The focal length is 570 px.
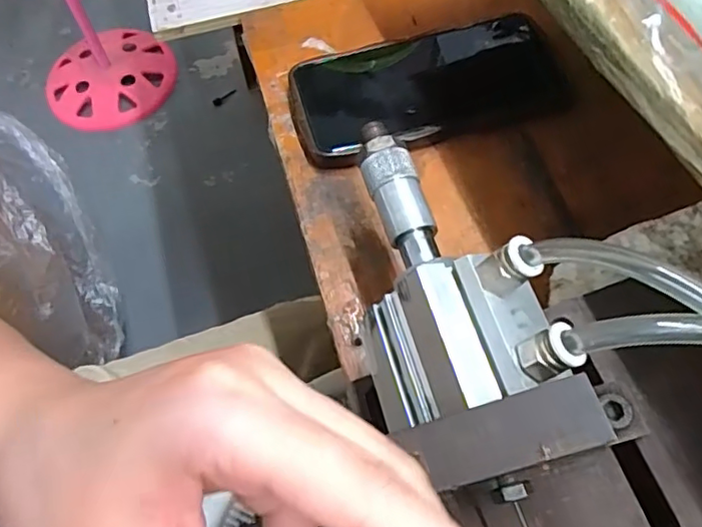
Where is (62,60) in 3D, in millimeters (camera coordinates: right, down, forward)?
(-685, -480, 1263)

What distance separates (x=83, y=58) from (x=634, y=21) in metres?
1.340

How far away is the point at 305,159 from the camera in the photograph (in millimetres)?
343

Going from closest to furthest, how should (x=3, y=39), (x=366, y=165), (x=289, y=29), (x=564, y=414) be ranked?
(x=564, y=414) → (x=366, y=165) → (x=289, y=29) → (x=3, y=39)

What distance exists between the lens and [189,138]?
47.82 inches

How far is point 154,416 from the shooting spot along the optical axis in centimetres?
13.1

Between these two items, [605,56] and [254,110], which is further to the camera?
[254,110]

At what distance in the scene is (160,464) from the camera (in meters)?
0.129

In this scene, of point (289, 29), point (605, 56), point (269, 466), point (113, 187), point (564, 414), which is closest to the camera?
point (269, 466)

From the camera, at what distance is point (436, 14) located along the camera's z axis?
0.384 m

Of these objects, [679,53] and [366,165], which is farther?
[366,165]

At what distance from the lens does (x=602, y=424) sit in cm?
17.6

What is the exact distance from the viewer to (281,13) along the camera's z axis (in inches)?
15.68

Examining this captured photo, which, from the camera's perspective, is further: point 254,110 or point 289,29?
point 254,110

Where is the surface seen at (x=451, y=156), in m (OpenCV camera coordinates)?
(0.059, -0.065, 0.343)

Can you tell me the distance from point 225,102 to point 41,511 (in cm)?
120.1

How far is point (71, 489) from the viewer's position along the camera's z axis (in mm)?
133

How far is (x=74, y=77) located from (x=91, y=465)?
133.7cm

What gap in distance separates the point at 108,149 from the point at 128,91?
0.151 m

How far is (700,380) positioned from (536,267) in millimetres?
100

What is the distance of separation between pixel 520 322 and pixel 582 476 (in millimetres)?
70

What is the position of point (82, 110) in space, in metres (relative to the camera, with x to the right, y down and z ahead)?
(-0.612, -0.347, 1.228)

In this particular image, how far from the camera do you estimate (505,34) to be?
51.6cm
